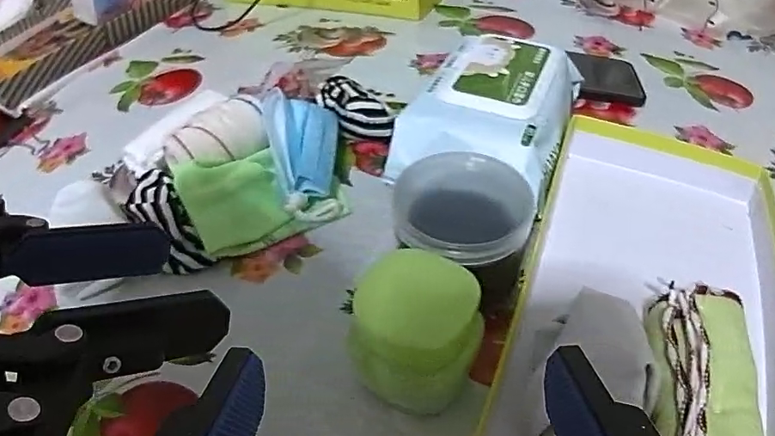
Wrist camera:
<question>How far should the jaws open to grab the plastic container at <461, 205> (centimeters)? Digits only.</question>
<answer>7.4</answer>
<question>Find which of the plastic container at <461, 205> and the green-rimmed white box at <643, 210> lies farther from the camera.</question>
<answer>green-rimmed white box</answer>
